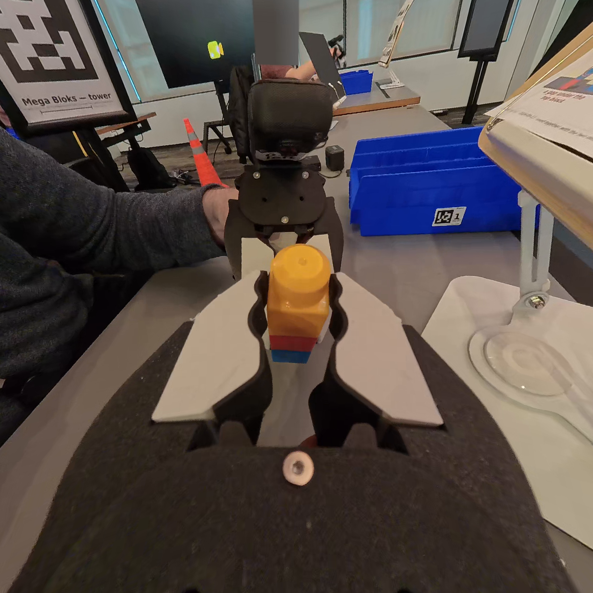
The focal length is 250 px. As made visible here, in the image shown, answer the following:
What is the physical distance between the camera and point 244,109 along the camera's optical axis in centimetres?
190.6

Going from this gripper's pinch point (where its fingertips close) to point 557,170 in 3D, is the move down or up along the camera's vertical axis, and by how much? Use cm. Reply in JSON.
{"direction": "up", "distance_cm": 5.1}

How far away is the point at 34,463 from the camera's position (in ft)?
0.73

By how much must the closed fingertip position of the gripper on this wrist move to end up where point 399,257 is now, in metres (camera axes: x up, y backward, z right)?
(0.048, -0.230, 0.154)

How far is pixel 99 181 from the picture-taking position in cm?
153.1

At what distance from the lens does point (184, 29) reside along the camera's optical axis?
109.73 inches

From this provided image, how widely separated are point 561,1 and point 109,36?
6190 millimetres

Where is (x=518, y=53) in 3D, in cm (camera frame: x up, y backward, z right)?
(338.5, -347.1, 309.6)

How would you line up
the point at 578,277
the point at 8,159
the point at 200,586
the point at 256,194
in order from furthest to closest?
the point at 578,277
the point at 8,159
the point at 256,194
the point at 200,586

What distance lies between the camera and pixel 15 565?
17.4 cm

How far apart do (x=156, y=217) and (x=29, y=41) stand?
0.54m

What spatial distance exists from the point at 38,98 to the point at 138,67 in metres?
5.34

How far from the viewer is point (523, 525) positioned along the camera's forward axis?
46 mm

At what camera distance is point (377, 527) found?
0.04 metres

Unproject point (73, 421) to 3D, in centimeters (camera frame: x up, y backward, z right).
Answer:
(-12.5, -24.9, -22.3)

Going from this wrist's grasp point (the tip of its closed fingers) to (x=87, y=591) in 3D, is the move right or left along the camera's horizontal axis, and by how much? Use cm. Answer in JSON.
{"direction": "left", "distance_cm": 3.1}

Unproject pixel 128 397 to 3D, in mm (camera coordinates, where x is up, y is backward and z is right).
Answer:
(-27, -65, -44)

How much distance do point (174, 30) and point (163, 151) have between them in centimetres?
225.0

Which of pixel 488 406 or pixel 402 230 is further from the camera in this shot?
pixel 402 230

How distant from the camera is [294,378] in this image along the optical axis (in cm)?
25.2

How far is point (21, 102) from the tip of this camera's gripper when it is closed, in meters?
0.77

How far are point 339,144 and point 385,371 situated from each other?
118.8cm

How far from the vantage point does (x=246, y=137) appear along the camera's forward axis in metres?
2.00

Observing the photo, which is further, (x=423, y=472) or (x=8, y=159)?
(x=8, y=159)

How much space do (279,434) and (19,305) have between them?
313mm

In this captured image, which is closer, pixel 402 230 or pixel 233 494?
pixel 233 494

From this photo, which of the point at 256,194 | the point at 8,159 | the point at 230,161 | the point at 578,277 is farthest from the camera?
the point at 230,161
